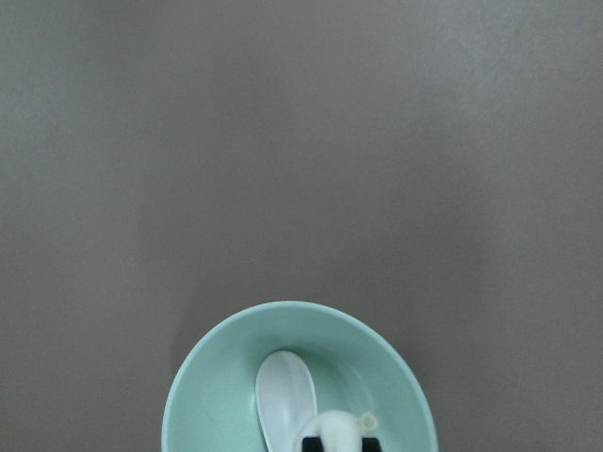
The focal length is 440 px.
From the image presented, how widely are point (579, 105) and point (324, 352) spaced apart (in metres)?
0.208

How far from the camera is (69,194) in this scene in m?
0.321

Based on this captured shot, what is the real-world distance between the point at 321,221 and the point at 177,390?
128mm

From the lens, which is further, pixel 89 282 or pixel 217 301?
pixel 89 282

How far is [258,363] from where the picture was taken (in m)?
0.258

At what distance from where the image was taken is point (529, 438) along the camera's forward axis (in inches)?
9.25

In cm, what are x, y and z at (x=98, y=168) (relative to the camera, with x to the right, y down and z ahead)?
(-15.0, -4.1, 31.9)

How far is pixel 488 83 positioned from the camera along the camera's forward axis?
26.9cm

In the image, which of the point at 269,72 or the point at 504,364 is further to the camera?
the point at 269,72

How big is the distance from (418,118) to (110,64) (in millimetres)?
232

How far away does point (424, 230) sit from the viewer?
0.866 ft

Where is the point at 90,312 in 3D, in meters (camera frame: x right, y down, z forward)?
(-0.147, 0.061, 0.303)

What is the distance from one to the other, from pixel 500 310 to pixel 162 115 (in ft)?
0.846

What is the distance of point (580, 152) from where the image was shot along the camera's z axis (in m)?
0.252

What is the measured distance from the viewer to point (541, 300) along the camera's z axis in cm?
24.5

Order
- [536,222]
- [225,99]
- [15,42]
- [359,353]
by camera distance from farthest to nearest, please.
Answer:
[15,42], [225,99], [536,222], [359,353]

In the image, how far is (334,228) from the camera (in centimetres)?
27.6

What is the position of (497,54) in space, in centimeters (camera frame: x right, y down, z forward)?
(12.1, -10.6, 27.1)

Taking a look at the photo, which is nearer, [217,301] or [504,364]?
[504,364]

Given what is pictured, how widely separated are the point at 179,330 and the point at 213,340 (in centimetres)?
6.7

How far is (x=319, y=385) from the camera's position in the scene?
0.253m

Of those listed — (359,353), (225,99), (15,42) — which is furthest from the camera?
(15,42)

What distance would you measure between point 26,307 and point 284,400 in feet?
0.667
